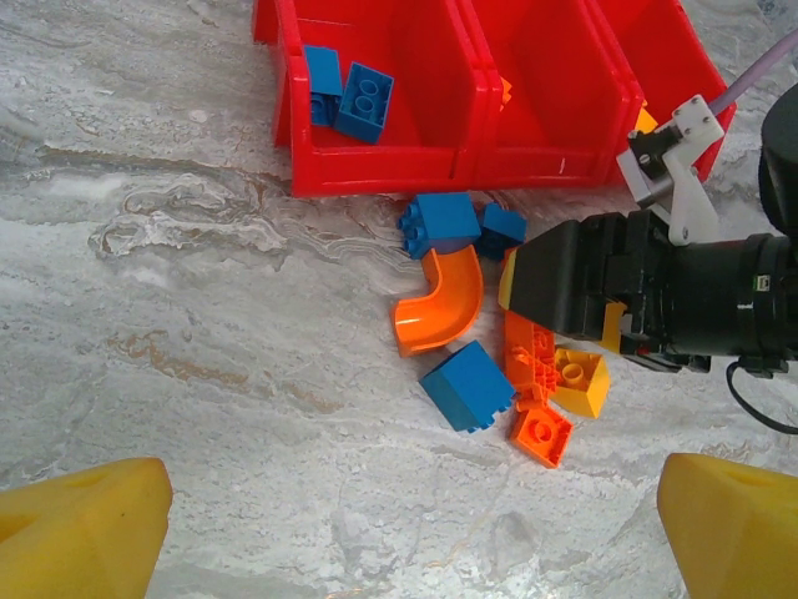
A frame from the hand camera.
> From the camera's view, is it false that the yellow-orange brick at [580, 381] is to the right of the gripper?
no
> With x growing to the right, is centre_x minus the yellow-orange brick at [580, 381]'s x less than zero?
yes
